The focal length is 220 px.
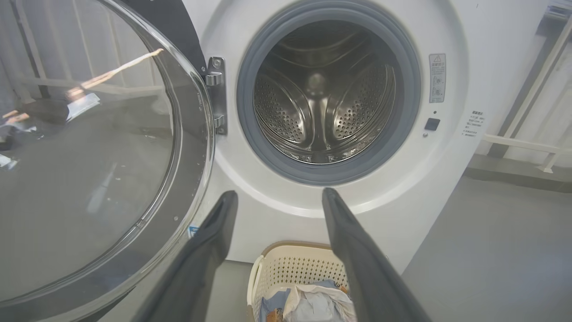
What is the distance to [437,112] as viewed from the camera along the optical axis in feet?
1.230

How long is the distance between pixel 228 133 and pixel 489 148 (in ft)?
5.045

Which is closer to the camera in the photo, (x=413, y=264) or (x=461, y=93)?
(x=461, y=93)

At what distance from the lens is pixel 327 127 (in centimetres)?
44.1

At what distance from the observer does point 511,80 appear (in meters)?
0.326

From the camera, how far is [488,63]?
318 mm

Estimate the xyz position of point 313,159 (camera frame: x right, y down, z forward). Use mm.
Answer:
(63, 10, 467)

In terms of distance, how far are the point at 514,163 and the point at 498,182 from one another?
9.93 inches

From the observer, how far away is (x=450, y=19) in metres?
0.299

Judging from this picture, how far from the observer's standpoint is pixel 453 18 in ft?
0.972

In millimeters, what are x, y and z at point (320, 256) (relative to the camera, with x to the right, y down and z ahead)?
(88, 242, 527)

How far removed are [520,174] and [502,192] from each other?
30.1cm

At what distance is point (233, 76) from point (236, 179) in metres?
0.202

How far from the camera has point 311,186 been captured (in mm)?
473

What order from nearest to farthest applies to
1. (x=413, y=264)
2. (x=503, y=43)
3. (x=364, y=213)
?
(x=503, y=43), (x=364, y=213), (x=413, y=264)

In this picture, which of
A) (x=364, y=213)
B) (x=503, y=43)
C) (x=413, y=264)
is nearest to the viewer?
(x=503, y=43)

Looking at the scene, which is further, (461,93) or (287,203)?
(287,203)

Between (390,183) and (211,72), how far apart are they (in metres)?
0.395

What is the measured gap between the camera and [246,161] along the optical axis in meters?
0.447

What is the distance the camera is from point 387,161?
0.431 m

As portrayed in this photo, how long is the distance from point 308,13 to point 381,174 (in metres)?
0.320

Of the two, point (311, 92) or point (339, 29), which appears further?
point (311, 92)

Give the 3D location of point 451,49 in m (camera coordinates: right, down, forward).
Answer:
(0.254, -0.160, 0.323)
